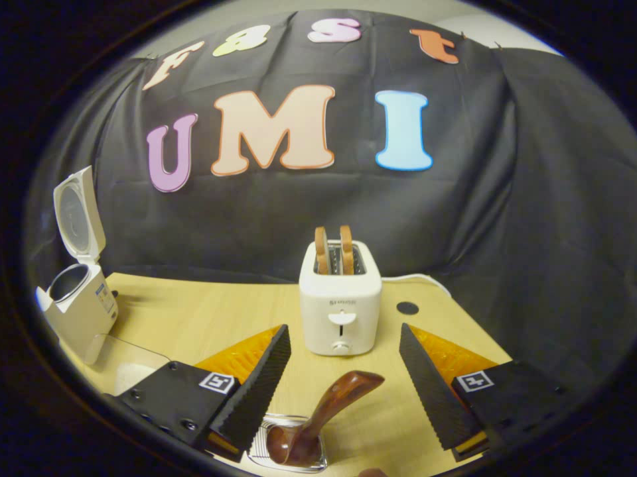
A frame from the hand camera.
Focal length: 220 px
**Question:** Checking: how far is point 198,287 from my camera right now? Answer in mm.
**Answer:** 541 mm or so.

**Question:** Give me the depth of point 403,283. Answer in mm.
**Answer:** Looks like 543 mm.

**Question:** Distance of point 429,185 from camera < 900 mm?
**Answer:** yes

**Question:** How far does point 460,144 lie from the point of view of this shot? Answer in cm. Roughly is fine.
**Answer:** Looks like 47 cm.

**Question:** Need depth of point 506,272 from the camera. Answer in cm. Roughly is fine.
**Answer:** The depth is 51 cm.

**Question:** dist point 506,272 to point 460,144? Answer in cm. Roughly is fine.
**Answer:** About 51 cm, straight-line.

